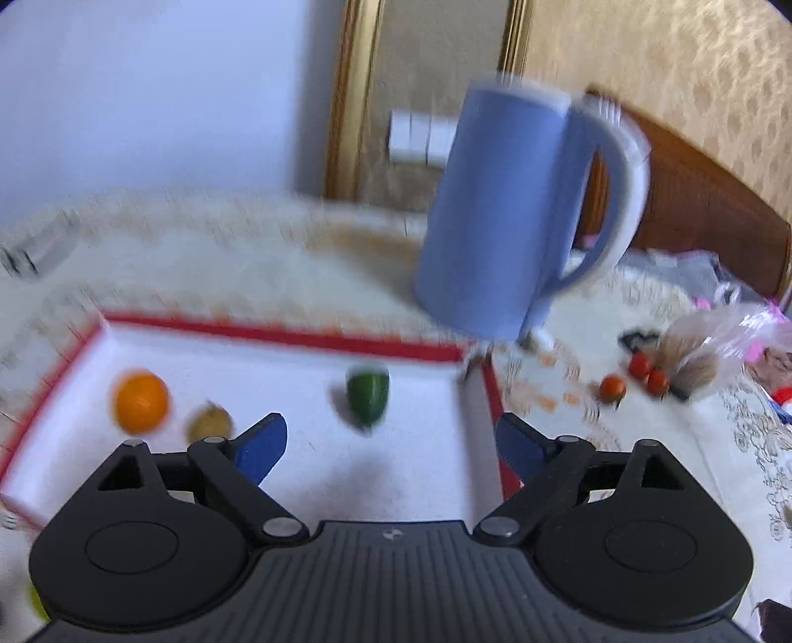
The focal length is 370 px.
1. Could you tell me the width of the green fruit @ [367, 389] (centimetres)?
about 2.7 cm
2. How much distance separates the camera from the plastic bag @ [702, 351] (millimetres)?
about 266 mm
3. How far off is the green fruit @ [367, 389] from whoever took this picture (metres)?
about 0.241 m
